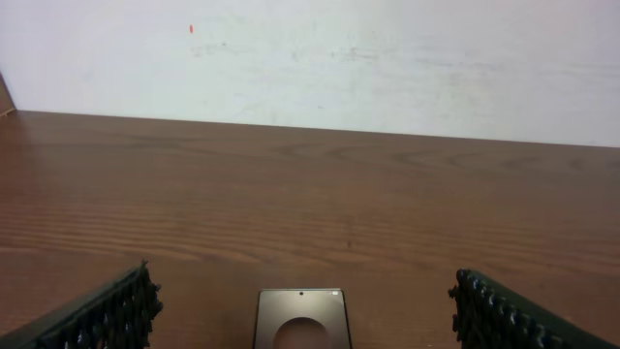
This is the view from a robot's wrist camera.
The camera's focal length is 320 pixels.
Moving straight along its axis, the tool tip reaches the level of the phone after 4.4 inches.
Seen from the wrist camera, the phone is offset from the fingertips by 0.3 inches left.
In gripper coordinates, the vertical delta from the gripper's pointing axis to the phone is 6.2 inches down.
